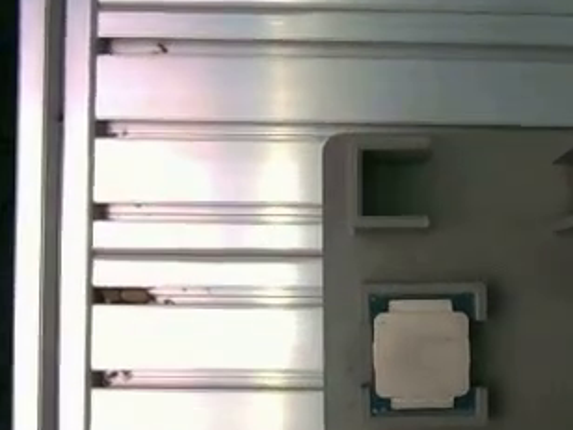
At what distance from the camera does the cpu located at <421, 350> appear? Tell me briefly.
About 32.0 cm from the camera.

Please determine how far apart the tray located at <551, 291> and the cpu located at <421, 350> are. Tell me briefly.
roughly 6.8 cm

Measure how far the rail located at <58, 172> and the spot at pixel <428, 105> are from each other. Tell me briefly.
17.9 cm or so.

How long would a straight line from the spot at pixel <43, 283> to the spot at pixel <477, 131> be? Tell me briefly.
Around 21.4 cm, point to point.

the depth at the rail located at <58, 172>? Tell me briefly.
Somewhere near 37.1 cm.

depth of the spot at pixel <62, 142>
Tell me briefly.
It's about 37.1 cm away.

